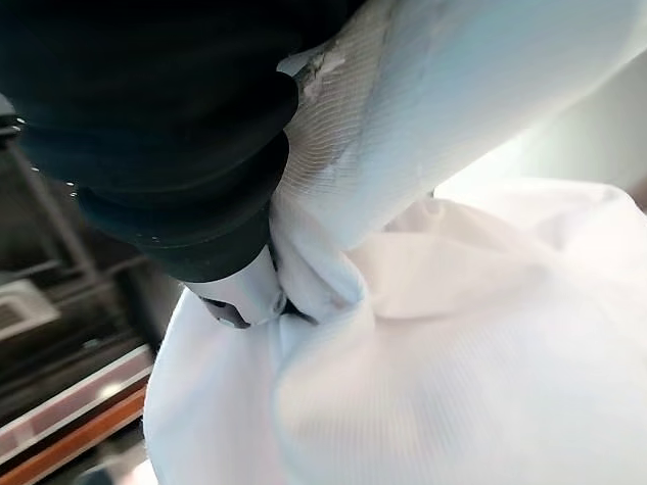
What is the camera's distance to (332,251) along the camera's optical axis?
7.7cm

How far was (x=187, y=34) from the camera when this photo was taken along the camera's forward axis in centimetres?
4.7

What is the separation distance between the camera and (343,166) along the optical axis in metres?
0.070

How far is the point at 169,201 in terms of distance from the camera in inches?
2.43

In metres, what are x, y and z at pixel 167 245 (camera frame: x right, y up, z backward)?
(-0.031, -0.001, -0.064)

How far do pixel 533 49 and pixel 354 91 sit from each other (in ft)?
0.107

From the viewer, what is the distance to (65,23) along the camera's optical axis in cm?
4.2

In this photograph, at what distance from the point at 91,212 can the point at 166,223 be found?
0.016 metres

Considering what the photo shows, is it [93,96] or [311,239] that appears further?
[311,239]

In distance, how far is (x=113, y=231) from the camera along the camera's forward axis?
0.063m

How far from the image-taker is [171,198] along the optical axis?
0.062 metres

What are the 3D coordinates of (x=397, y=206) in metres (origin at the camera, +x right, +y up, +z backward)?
(0.017, 0.008, -0.076)

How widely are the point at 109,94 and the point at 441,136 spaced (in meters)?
0.059

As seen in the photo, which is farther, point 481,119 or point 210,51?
point 481,119

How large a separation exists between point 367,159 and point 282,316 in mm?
49

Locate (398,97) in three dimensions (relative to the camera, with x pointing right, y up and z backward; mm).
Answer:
(14, 28, -65)

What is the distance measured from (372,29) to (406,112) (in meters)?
0.016

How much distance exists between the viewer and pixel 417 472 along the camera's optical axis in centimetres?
7.2

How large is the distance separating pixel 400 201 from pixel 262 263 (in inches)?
1.42

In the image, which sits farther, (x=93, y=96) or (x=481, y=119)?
(x=481, y=119)

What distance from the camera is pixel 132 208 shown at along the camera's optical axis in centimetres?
6.3
